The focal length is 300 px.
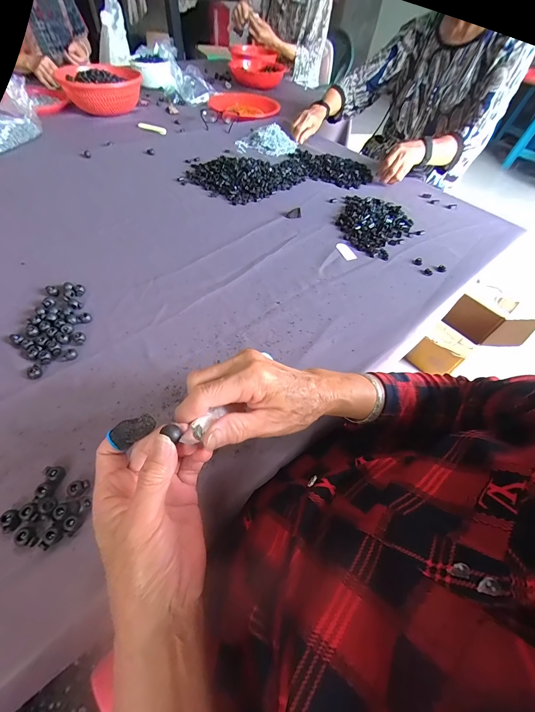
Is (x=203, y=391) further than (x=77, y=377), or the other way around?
(x=77, y=377)

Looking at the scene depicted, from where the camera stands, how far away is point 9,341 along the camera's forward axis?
1.345 feet

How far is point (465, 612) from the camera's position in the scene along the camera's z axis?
142 millimetres

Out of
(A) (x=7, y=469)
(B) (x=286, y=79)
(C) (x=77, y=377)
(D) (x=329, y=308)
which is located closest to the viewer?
(A) (x=7, y=469)

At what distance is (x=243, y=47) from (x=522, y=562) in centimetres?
205.9

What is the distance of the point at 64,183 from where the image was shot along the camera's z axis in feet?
2.460

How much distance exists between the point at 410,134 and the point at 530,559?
118.0 cm

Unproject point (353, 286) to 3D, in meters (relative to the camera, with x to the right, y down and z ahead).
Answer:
(0.155, -0.125, 0.536)

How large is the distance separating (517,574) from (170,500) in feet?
0.705

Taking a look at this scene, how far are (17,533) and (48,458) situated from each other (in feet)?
0.236

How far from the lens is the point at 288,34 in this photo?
1399 millimetres

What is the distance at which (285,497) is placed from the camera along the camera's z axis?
0.301m

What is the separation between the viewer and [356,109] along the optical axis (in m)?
1.060

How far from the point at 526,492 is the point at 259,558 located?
21.6 centimetres

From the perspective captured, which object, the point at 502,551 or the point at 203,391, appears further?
the point at 203,391

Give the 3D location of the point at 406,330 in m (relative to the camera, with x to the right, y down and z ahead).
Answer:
(0.229, -0.042, 0.491)

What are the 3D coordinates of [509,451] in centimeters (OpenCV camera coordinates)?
(16.6, 6.6, 20.4)

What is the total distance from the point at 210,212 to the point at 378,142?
2.490 ft

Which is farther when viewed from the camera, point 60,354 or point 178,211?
point 178,211

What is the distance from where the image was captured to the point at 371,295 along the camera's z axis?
533mm

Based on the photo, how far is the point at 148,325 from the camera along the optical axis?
1.479 feet

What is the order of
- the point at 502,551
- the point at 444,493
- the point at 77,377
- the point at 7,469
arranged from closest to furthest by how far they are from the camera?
the point at 502,551
the point at 444,493
the point at 7,469
the point at 77,377

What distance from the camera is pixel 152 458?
20.3 centimetres
